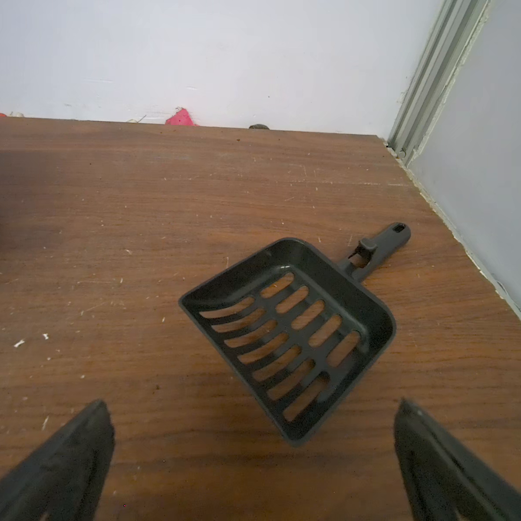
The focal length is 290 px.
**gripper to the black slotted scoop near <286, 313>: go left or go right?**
Right

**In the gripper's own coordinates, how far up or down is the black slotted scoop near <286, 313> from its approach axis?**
Down: 43 millimeters

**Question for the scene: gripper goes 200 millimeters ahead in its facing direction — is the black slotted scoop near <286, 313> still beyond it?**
No

